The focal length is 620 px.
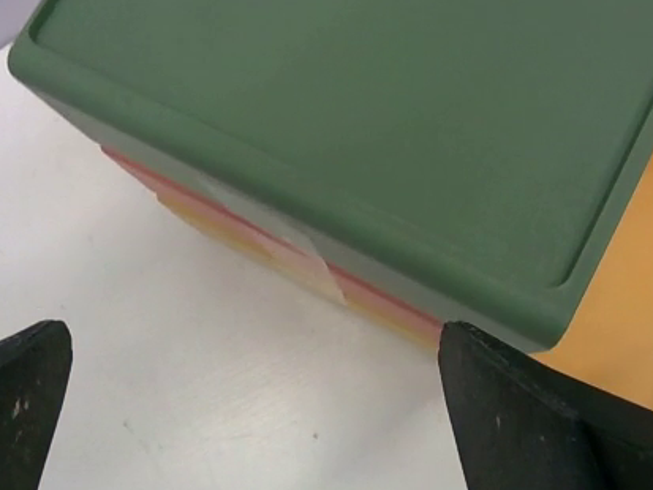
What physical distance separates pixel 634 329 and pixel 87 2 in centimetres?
33.7

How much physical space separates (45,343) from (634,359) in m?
0.341

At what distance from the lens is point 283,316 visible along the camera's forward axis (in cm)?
39.4

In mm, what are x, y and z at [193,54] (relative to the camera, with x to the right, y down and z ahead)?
(-44, -63, 205)

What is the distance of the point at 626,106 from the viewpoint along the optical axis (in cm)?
18.3

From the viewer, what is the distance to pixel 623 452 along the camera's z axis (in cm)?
7.2

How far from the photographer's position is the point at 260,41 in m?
0.204

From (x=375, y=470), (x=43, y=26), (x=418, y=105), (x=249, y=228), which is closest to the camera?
(x=418, y=105)

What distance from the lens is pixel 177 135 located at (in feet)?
0.650

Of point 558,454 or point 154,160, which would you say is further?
point 154,160

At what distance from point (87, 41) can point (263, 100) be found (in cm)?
6.8

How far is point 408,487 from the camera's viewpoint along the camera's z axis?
0.364 metres

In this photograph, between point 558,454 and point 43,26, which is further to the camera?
point 43,26

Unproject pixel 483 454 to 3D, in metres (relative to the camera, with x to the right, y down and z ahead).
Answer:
(0.030, 0.040, 0.120)

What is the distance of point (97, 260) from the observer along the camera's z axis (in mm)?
415

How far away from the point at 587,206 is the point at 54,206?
366mm

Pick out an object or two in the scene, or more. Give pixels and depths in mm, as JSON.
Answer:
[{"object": "green-topped drawer box", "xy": [430, 70], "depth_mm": 196}]

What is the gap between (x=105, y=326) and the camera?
1.323 ft
